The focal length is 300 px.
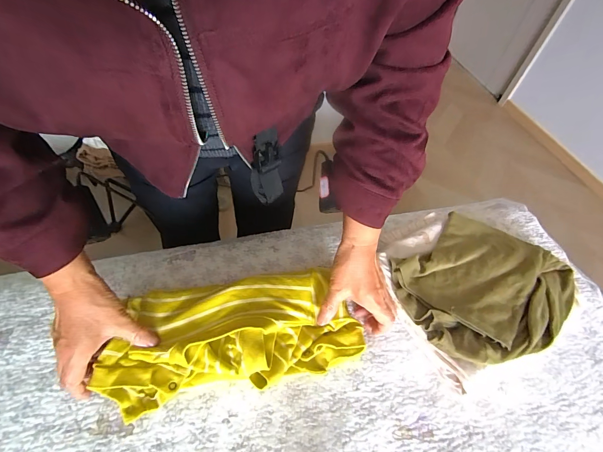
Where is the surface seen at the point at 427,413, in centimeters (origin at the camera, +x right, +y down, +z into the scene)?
(16.2, 24.0, 39.0)

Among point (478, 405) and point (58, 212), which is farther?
point (478, 405)

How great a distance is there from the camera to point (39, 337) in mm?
420

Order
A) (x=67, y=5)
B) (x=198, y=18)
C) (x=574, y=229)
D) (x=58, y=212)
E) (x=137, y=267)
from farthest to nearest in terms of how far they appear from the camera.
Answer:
(x=574, y=229) → (x=137, y=267) → (x=58, y=212) → (x=198, y=18) → (x=67, y=5)

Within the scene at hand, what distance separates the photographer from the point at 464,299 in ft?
1.40

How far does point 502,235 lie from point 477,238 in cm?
4.3

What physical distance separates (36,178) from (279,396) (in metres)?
0.36

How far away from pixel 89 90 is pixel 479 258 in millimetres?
523

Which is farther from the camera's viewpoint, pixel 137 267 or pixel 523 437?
pixel 137 267

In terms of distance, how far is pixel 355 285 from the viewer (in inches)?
14.98

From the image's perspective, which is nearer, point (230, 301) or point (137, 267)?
point (230, 301)

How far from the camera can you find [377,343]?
1.433 ft

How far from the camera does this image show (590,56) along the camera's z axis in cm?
147.1

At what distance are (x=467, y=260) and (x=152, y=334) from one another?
465 mm

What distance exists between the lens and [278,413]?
1.253 feet

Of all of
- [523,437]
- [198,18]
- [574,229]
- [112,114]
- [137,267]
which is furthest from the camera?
[574,229]

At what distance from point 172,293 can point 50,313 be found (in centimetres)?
18.4

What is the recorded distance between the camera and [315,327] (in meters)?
0.42

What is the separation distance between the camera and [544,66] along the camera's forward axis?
5.563ft

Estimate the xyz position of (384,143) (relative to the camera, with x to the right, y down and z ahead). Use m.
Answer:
(0.088, -0.088, 0.325)

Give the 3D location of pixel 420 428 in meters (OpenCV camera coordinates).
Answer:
(0.148, 0.252, 0.379)

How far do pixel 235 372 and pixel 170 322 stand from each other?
114 millimetres

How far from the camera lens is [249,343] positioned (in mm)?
365
